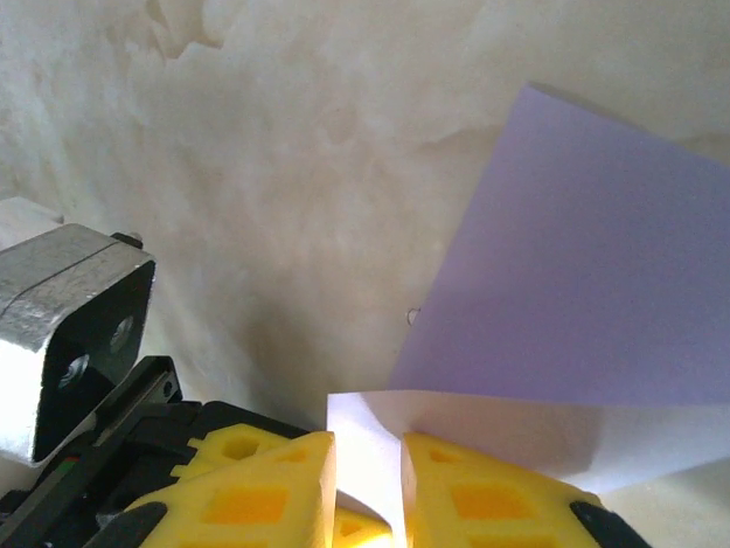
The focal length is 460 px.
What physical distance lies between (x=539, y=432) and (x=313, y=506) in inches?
2.21

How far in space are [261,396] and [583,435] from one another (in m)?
0.124

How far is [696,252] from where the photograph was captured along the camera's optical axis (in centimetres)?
7.6

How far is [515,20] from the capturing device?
8.6 cm

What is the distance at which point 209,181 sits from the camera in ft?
0.544

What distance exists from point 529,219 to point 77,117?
0.755ft

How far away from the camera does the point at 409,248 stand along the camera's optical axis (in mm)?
116

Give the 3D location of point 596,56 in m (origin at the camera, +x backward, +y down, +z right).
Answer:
(-0.079, -0.038, 0.040)

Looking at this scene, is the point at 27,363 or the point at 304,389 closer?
the point at 27,363

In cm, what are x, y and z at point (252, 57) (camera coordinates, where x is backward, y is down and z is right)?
(-13.5, -6.3, -3.3)

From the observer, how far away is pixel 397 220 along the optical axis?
0.116m

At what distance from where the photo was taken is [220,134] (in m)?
0.155

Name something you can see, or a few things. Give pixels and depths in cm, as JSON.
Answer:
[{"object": "paper", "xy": [577, 300], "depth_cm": 9.1}]

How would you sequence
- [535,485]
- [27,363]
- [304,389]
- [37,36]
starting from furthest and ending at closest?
[37,36] > [304,389] > [27,363] > [535,485]

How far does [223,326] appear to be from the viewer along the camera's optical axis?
7.35 inches

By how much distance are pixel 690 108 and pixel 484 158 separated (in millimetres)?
36

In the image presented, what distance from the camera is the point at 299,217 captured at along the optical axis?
13.9cm

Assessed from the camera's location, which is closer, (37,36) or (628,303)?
(628,303)
